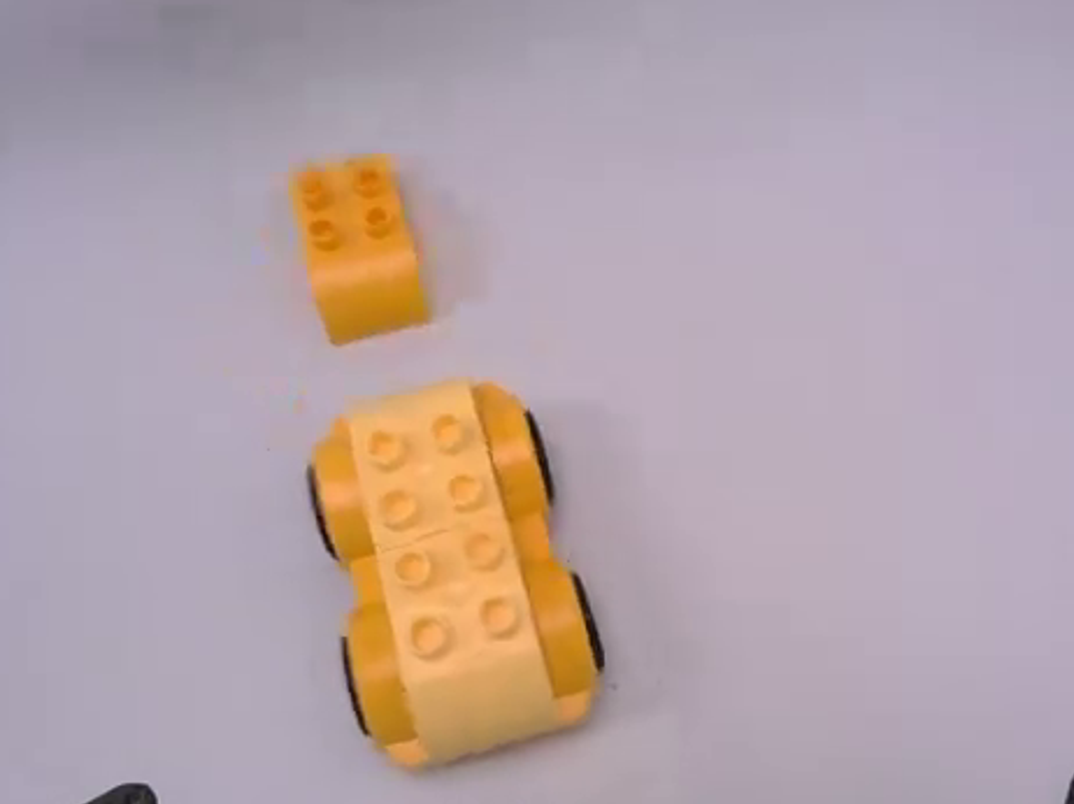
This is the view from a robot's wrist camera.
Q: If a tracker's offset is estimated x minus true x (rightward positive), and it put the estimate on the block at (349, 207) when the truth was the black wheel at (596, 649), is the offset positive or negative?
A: Negative
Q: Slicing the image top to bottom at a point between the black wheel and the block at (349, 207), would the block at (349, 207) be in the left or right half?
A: Left
